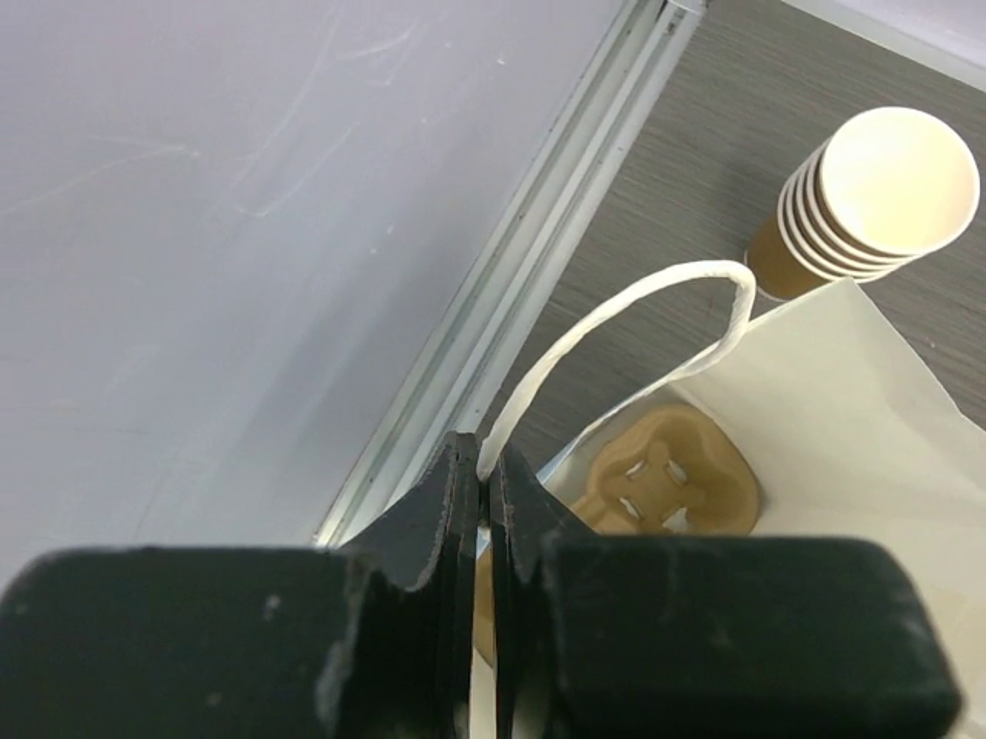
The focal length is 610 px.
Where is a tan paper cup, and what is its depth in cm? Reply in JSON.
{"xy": [898, 176], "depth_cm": 34.2}
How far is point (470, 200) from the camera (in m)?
0.408
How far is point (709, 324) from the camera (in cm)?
46.9
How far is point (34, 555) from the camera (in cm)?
17.5
